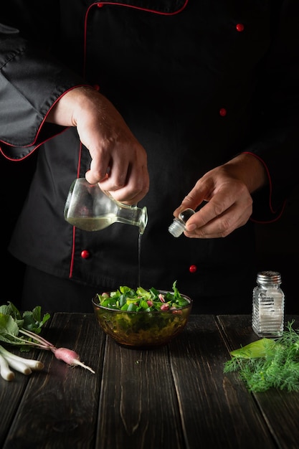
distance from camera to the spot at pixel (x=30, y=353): 4.6 feet
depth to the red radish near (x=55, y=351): 4.5 feet
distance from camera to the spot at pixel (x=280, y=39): 5.8 feet
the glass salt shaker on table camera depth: 4.9 feet
